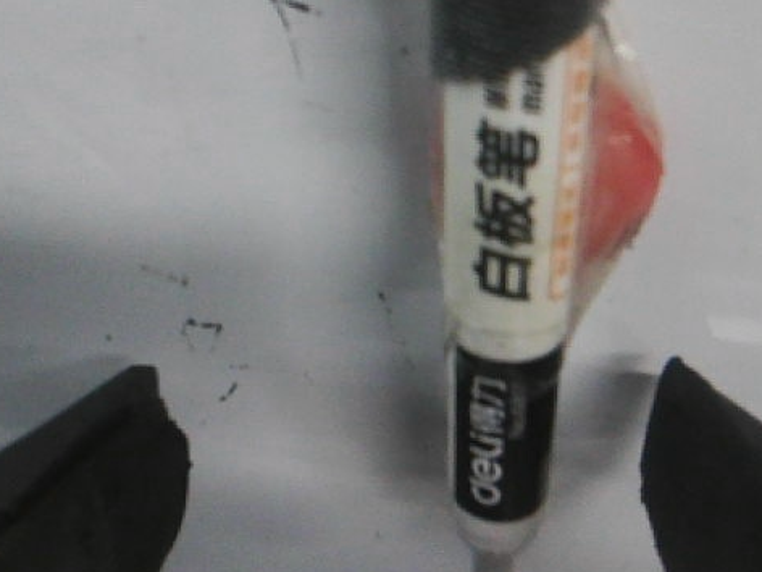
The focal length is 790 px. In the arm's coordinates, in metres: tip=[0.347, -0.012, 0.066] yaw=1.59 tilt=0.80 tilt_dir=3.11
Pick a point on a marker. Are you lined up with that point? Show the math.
Marker: pixel (515, 301)
Going straight down, the gripper lands at: (405, 498)
Error right in the picture ≈ 0.007 m
Error up in the picture ≈ 0.013 m
Picture right, in the arm's axes = (cos(yaw), sin(yaw)) = (cos(1.59), sin(1.59)) = (-0.019, 1.000)
Picture up, in the arm's axes = (-sin(yaw), cos(yaw)) = (-1.000, -0.019)
Move = error right * picture right + error up * picture up = 0.007 * (-0.019, 1.000) + 0.013 * (-1.000, -0.019) = (-0.013, 0.007) m
New position = tip + move = (0.347, -0.012) + (-0.013, 0.007) = (0.334, -0.005) m
Length of the move = sqrt((-0.013)^2 + 0.007^2) = 0.015 m
Lined up (within 0.02 m)? 0.015 < 0.02, so yes
